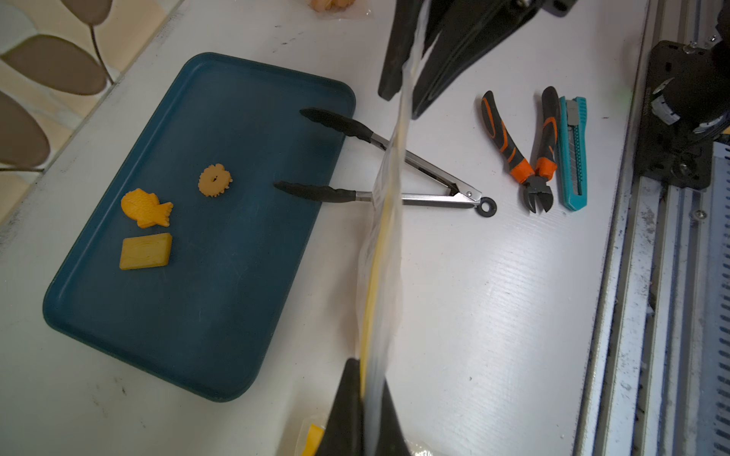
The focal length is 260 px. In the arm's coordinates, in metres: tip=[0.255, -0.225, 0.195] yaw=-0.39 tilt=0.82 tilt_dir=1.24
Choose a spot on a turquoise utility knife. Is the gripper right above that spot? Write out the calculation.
Turquoise utility knife: at (574, 111)
Going straight down, the gripper lands at: (375, 342)
Gap right in the image ≈ 0.251 m
Gap up in the image ≈ 0.247 m
Image right, in the arm's axes = (cos(yaw), sin(yaw)) = (cos(-0.39), sin(-0.39)) = (0.925, -0.380)
Image up, in the arm's axes = (-sin(yaw), cos(yaw)) = (0.380, 0.925)
Move = gap right * image right + gap up * image up = 0.251 * (0.925, -0.380) + 0.247 * (0.380, 0.925) = (0.326, 0.133) m
Goal = tip + move = (0.255, -0.225) + (0.326, 0.133) = (0.581, -0.092) m
Length of the move = sqrt(0.326^2 + 0.133^2) = 0.352 m
Lined up (within 0.02 m)? 0.352 >= 0.02, so no
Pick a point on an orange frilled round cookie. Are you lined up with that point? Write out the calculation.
Orange frilled round cookie: at (214, 181)
Going straight down, the gripper lands at: (375, 342)
Gap right in the image ≈ -0.201 m
Gap up in the image ≈ 0.178 m
Image right, in the arm's axes = (cos(yaw), sin(yaw)) = (cos(-0.39), sin(-0.39)) = (0.925, -0.380)
Image up, in the arm's axes = (-sin(yaw), cos(yaw)) = (0.380, 0.925)
Move = gap right * image right + gap up * image up = -0.201 * (0.925, -0.380) + 0.178 * (0.380, 0.925) = (-0.118, 0.241) m
Goal = tip + move = (0.255, -0.225) + (-0.118, 0.241) = (0.137, 0.016) m
Length of the move = sqrt((-0.118)^2 + 0.241^2) = 0.268 m
Lined up (within 0.02 m)? 0.268 >= 0.02, so no
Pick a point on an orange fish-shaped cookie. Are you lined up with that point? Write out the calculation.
Orange fish-shaped cookie: at (143, 208)
Going straight down, the gripper lands at: (375, 342)
Gap right in the image ≈ -0.277 m
Gap up in the image ≈ 0.142 m
Image right, in the arm's axes = (cos(yaw), sin(yaw)) = (cos(-0.39), sin(-0.39)) = (0.925, -0.380)
Image up, in the arm's axes = (-sin(yaw), cos(yaw)) = (0.380, 0.925)
Move = gap right * image right + gap up * image up = -0.277 * (0.925, -0.380) + 0.142 * (0.380, 0.925) = (-0.202, 0.237) m
Goal = tip + move = (0.255, -0.225) + (-0.202, 0.237) = (0.053, 0.012) m
Length of the move = sqrt((-0.202)^2 + 0.237^2) = 0.311 m
Lined up (within 0.02 m)? 0.311 >= 0.02, so no
